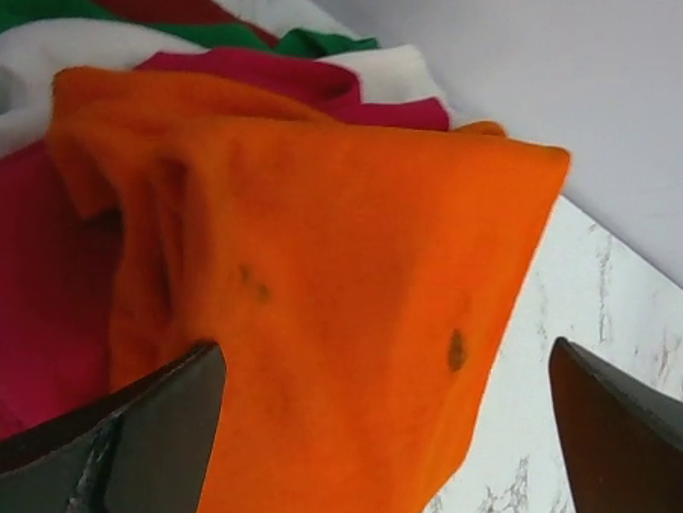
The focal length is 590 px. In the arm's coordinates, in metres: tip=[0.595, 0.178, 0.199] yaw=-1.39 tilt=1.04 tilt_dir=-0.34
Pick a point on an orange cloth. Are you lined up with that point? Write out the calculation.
Orange cloth: at (351, 261)
Spot straight below the gripper: (300, 334)
Error right in the image ~ 0.017 m
Error up in the image ~ 0.022 m
Image right, in the arm's axes = (cos(yaw), sin(yaw)) = (cos(-1.39), sin(-1.39)) = (0.180, -0.984)
Image up, in the arm's axes = (-sin(yaw), cos(yaw)) = (0.984, 0.180)
Move = error right * image right + error up * image up = 0.017 * (0.180, -0.984) + 0.022 * (0.984, 0.180) = (0.025, -0.013) m
New position = tip + move = (0.595, 0.178) + (0.025, -0.013) = (0.620, 0.165) m
Length of the move = sqrt(0.025**2 + (-0.013)**2) = 0.028 m
Lined up (within 0.02 m)? 0.028 >= 0.02, so no
